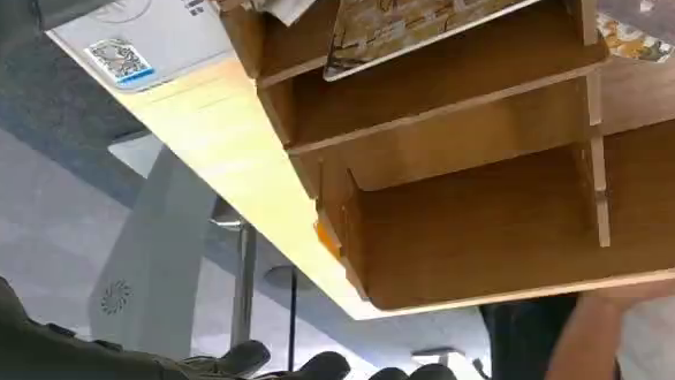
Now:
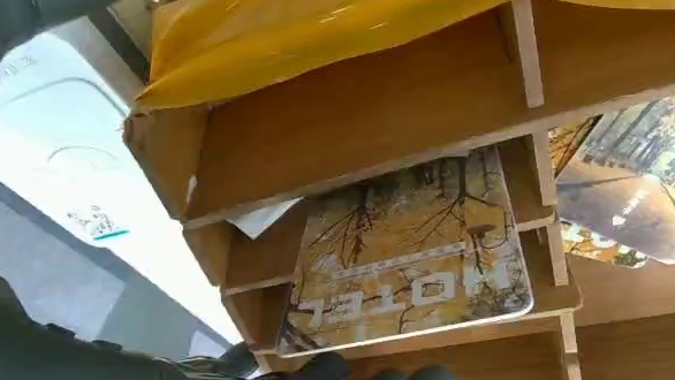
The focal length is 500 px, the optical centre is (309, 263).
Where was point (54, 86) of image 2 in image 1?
out of view
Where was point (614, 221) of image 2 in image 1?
[641, 7]
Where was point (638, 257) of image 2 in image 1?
[663, 49]
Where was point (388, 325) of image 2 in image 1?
[433, 31]
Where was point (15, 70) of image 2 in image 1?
out of view
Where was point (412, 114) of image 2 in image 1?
out of view
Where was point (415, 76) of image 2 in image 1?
out of view
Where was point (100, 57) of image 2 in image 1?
out of view
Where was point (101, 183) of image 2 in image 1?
[126, 10]
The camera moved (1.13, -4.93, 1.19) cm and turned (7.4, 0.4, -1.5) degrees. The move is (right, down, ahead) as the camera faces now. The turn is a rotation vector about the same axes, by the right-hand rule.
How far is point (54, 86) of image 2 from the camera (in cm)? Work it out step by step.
Match in image 1: out of view, so can't triangulate
Estimated depth ≈ 17.5 cm
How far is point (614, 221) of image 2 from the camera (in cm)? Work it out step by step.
Match in image 1: (641, 7)
Lens distortion: small
Corrected for the turn = (641, 7) rotated by (-7.4, -0.4, 1.5) degrees = (624, 93)
Parallax in y = 93 - 221 = -128 px
Pixels from centre = 93 - 263 = -170 px
Depth = (focal length * move down - pixels from centre * move ahead) / parallax = (500 * (-4.93) - (-170) * 1.19) / (-128) = (-2465 - (-202.3)) / (-128) = -2262.7 / (-128) = 17.7 cm
